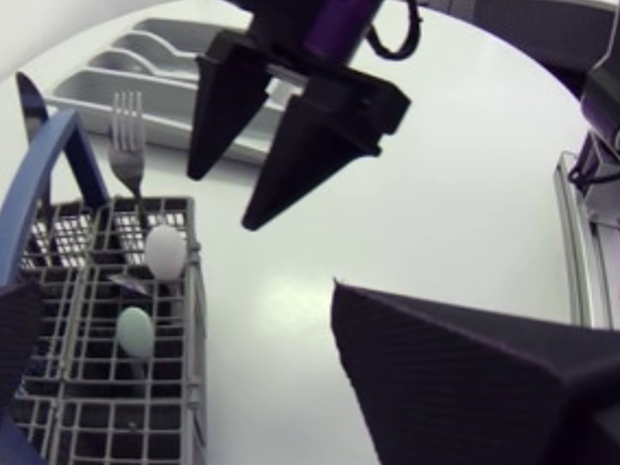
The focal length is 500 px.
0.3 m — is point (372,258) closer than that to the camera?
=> no
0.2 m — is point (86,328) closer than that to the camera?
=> no
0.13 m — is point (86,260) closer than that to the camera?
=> no
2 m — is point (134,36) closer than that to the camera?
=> yes
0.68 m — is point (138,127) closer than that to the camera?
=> yes
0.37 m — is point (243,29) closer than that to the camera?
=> no
